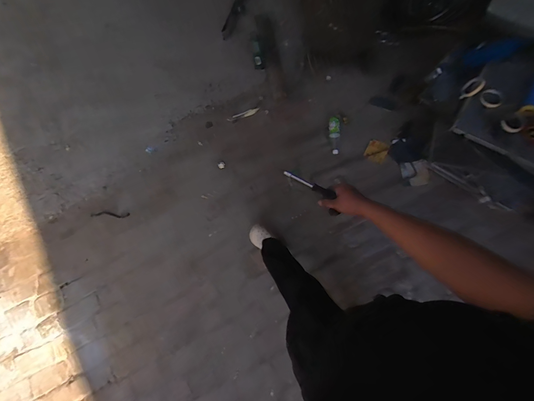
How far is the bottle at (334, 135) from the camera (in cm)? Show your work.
Edges: (334, 116), (334, 154)
True size ≈ 21.9 cm
Size in the image = 154 − 116 = 38 px
Focal length ≈ 270 px
Distance from the camera = focal length × true size ÷ size in the image = 270 × 21.9 ÷ 38 = 155.6 cm
